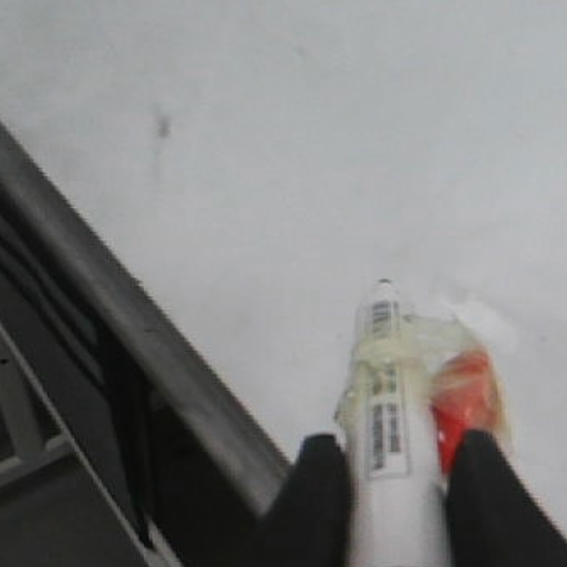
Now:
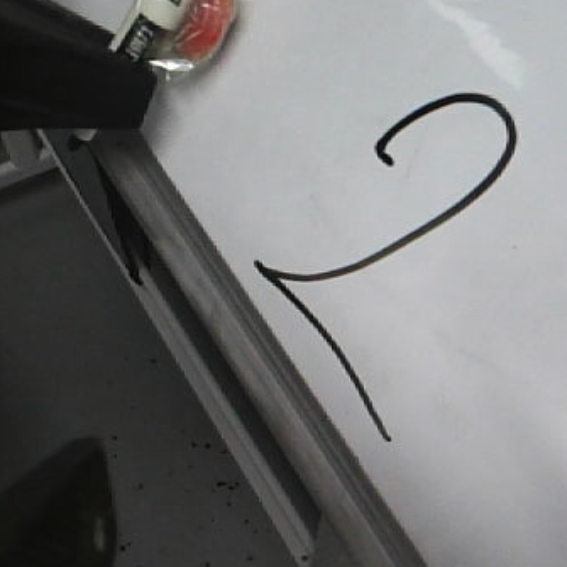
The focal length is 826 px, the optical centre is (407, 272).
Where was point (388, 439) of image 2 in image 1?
hidden
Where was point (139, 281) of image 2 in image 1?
[149, 544]
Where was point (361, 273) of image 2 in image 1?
hidden
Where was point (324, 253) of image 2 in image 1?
hidden
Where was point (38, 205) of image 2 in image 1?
[41, 500]
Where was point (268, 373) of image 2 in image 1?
hidden
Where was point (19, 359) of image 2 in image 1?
out of view
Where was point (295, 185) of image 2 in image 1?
[321, 330]
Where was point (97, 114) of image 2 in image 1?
moved
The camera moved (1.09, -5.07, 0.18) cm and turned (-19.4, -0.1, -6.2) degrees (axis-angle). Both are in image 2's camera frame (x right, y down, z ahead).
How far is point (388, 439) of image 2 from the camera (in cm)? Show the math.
Match in image 1: hidden, so can't triangulate
Depth by eye ≈ 25.4 cm
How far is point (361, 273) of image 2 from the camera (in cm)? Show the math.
Match in image 1: hidden, so can't triangulate
Depth by eye ≈ 26.1 cm
